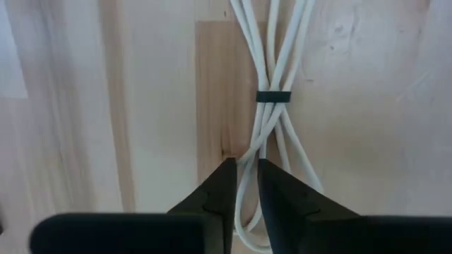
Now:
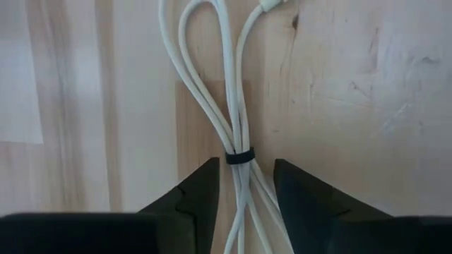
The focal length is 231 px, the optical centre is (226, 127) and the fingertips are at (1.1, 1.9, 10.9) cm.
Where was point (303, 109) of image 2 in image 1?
[342, 56]
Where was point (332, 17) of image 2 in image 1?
out of view
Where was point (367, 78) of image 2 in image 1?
[417, 19]
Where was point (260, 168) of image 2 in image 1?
[290, 119]
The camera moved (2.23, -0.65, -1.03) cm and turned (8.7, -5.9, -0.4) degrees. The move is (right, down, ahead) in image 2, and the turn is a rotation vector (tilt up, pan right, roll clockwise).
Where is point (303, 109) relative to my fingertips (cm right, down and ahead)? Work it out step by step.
Match in image 1: (342, 56)
Lens distortion: small
With the camera's turn undone = (342, 56) rotated by (-8.7, 5.9, 0.4) degrees = (369, 91)
Disparity in x = 369 - 303 = 66 px
Pixels from centre = 369 - 226 = 143 px
Depth = (focal length × move right - pixels from centre × move ahead) / disparity = (231 × 2.23 - 143 × (-1.03)) / 66 = (515.13 - (-147.29)) / 66 = 662.42 / 66 = 10.0 cm
Right of the camera = (x - centre x) × depth / focal length = (303 - 226) × 10.0 / 231 = 3.3 cm
Down from the camera = (y - centre y) × depth / focal length = (109 - 127) × 10.0 / 231 = -0.8 cm
Offset = (right, down, depth) - fingertips = (3.3, -0.8, 10.0) - (1.1, 1.9, 10.9) = (2.2, -2.7, -0.9) cm
Between the fingers? no
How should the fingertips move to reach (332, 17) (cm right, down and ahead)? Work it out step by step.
Match in image 1: out of view, so can't triangulate
Depth by eye ≈ 9.2 cm
Right of the camera = (x - centre x) × depth / focal length = (332 - 226) × 9.2 / 231 = 4.2 cm
Down from the camera = (y - centre y) × depth / focal length = (17 - 127) × 9.2 / 231 = -4.4 cm
Offset = (right, down, depth) - fingertips = (4.2, -4.4, 9.2) - (1.1, 1.9, 10.9) = (3.1, -6.3, -1.7) cm
Between the fingers? no
